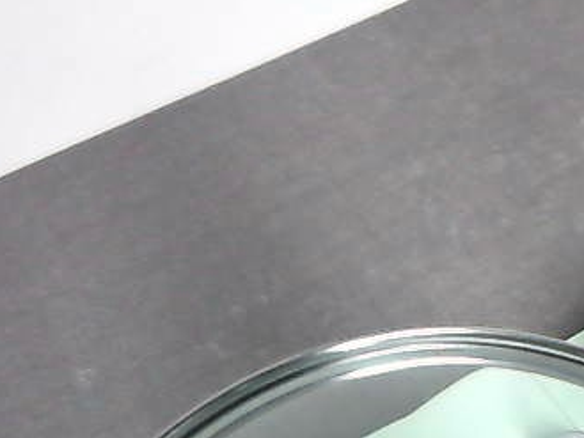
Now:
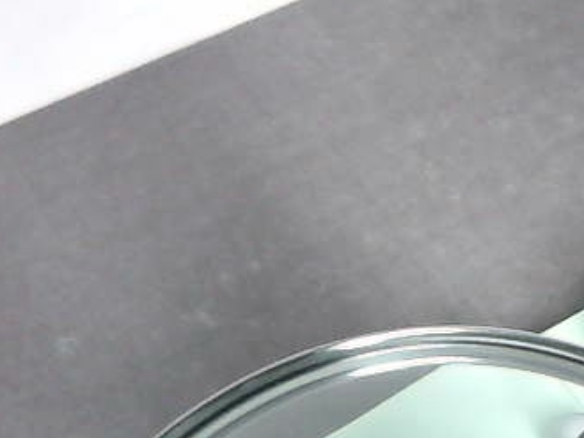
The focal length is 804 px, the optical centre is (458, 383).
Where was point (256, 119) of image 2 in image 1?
[263, 160]
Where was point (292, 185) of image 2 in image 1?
[297, 221]
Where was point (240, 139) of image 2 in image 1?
[248, 179]
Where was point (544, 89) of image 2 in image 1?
[536, 128]
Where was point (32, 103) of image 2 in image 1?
[51, 149]
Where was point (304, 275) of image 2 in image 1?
[310, 306]
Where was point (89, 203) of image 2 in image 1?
[105, 241]
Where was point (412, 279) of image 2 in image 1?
[413, 308]
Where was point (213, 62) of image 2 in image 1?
[223, 108]
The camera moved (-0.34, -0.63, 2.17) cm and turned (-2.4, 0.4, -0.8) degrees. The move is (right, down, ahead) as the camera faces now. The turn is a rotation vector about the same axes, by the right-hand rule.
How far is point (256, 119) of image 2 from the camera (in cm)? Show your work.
Match in image 1: (263, 160)
Lens distortion: small
Corrected for the turn = (263, 160) rotated by (2.4, -0.4, 0.8) degrees = (258, 120)
Parallax in x = 258 - 256 = 2 px, too small to triangulate
Estimated depth: about 56.7 cm
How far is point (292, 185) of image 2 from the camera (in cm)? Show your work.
Match in image 1: (297, 221)
Lens distortion: small
Corrected for the turn = (297, 221) rotated by (2.4, -0.4, 0.8) degrees = (292, 183)
Parallax in y = 183 - 185 = -2 px, too small to triangulate
Estimated depth: about 53.8 cm
